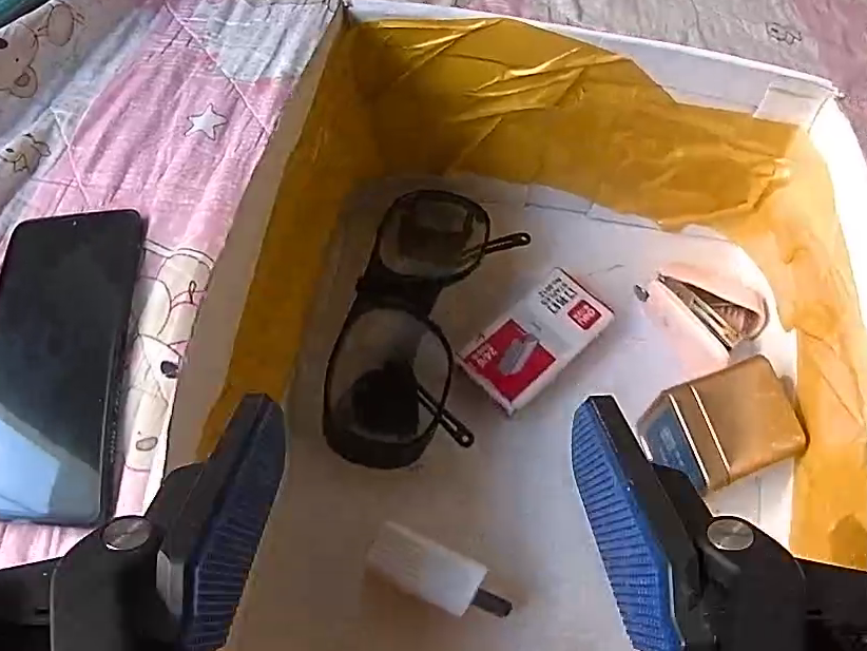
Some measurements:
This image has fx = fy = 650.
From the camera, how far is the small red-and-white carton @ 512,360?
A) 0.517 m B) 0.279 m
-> B)
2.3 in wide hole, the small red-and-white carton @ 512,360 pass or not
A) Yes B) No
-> A)
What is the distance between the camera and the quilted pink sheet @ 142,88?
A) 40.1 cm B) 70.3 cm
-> A)
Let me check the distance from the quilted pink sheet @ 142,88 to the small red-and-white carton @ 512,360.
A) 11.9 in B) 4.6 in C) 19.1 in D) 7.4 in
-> A)
